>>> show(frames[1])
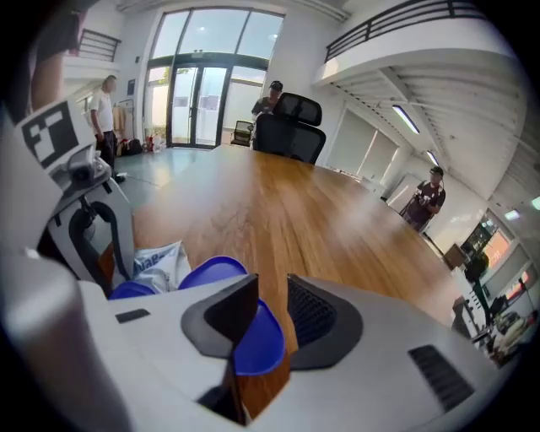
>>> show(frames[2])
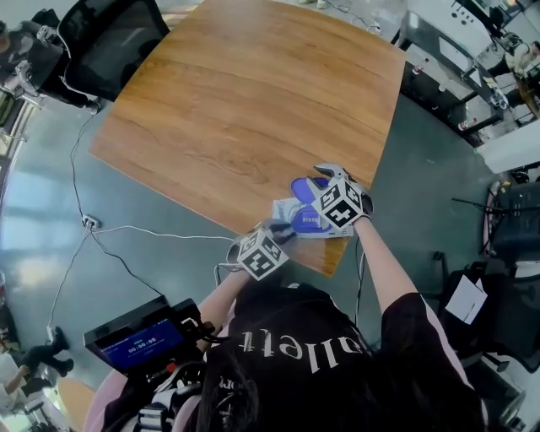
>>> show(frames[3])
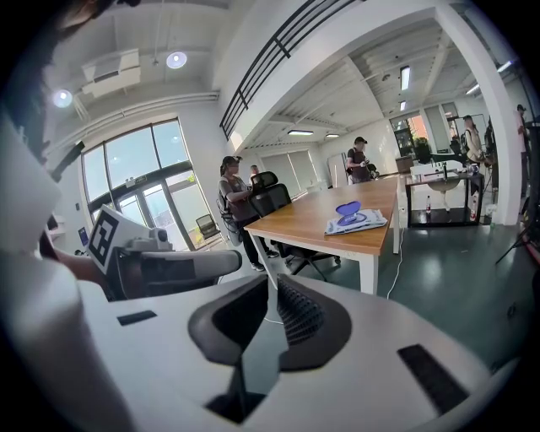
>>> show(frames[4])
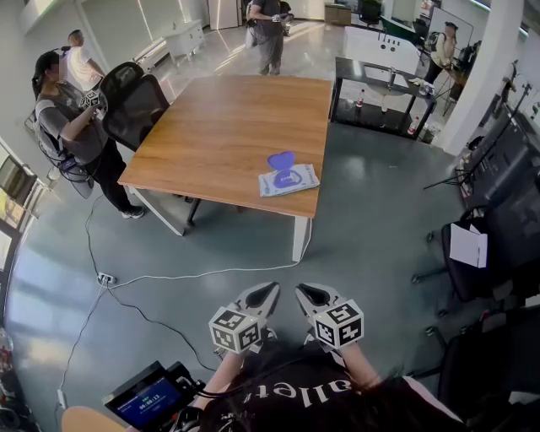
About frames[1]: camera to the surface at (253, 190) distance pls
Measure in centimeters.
approximately 32.8 centimeters
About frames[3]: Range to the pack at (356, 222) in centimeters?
approximately 41.1 centimeters
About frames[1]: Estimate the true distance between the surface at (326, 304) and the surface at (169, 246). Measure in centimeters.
approximately 17.9 centimeters
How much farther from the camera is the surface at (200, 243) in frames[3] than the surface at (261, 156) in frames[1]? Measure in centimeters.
305.9 centimeters
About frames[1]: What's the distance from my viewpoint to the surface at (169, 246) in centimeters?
approximately 13.6 centimeters
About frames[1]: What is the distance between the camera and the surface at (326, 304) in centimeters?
approximately 6.1 centimeters
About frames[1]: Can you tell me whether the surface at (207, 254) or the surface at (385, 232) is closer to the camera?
the surface at (207, 254)
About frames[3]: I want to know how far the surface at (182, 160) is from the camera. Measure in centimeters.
approximately 341.2 centimeters
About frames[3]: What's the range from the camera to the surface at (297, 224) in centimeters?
approximately 72.4 centimeters
